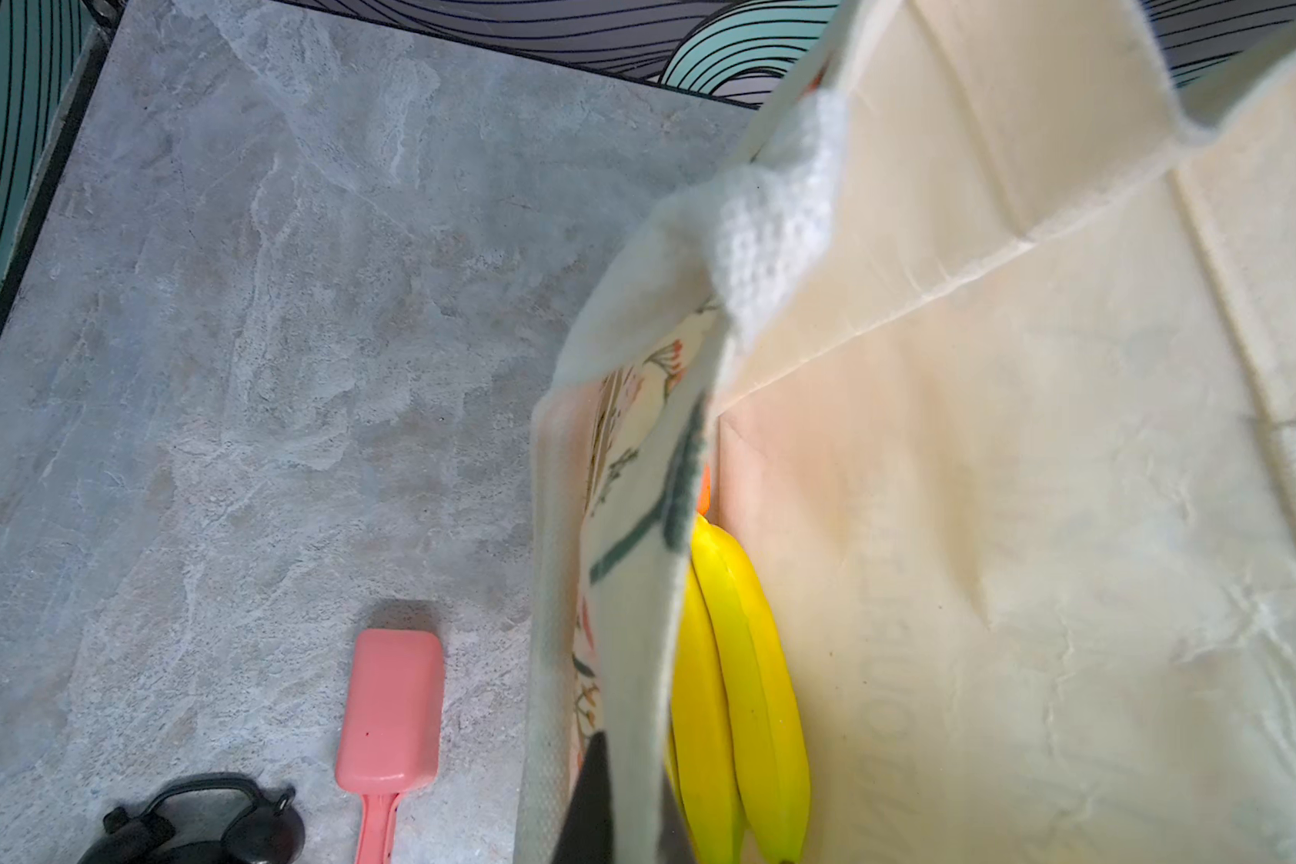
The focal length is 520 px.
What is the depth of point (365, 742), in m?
0.265
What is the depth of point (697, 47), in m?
0.459
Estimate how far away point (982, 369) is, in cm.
21.5
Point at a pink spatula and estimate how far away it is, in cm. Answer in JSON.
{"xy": [392, 715], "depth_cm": 27.1}
